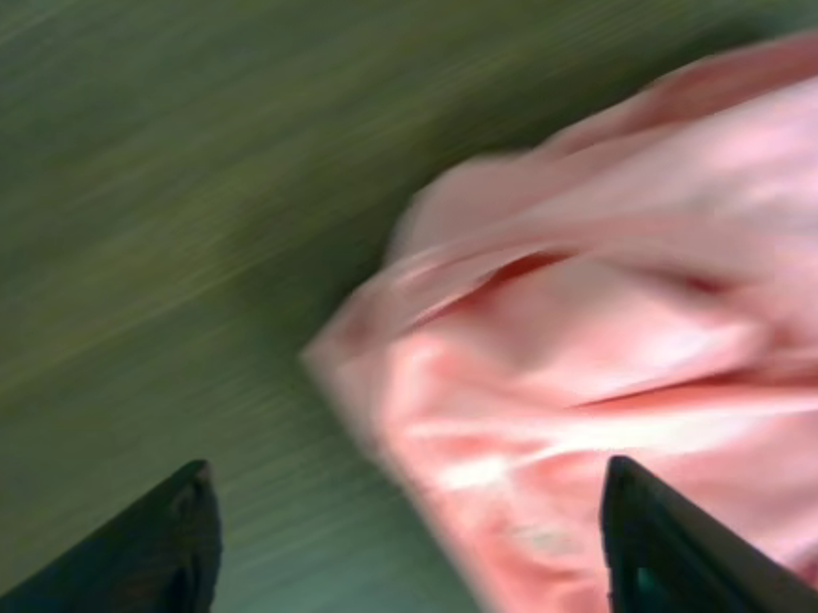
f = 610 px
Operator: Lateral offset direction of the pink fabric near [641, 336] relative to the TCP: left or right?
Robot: right
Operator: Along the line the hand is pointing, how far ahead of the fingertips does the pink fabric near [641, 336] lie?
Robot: roughly 53 mm
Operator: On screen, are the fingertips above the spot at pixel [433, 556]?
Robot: yes
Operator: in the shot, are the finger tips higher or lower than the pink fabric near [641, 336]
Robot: lower
